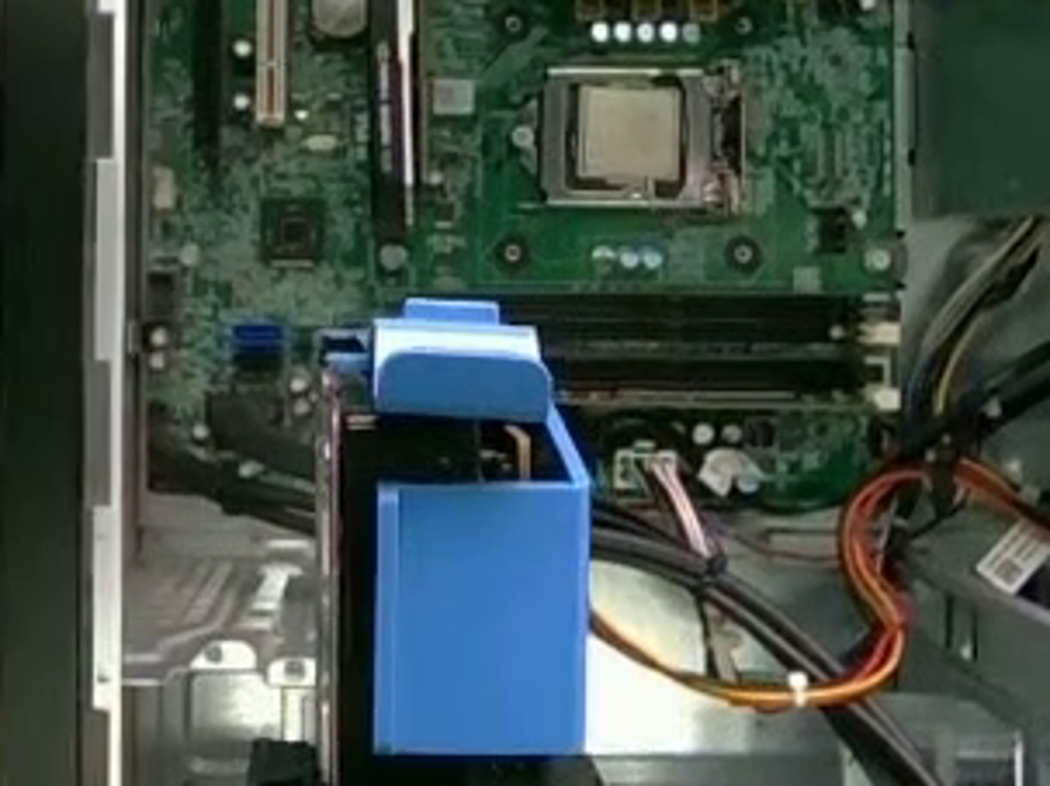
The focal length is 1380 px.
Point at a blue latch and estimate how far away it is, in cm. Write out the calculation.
Location: (476, 555)
Edges: (378, 531), (586, 527)
Size in the image = sqrt((586 - 378)^2 + (531 - 527)^2) = 208 px
True size ≈ 1.9 cm
Depth = focal length * true size / size in the image = 1380 * 1.9 / 208 = 12.6 cm
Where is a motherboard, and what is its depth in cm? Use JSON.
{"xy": [556, 67], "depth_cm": 44.4}
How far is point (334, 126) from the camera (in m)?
0.45
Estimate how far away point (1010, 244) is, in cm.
43.0
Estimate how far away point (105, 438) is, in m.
0.30
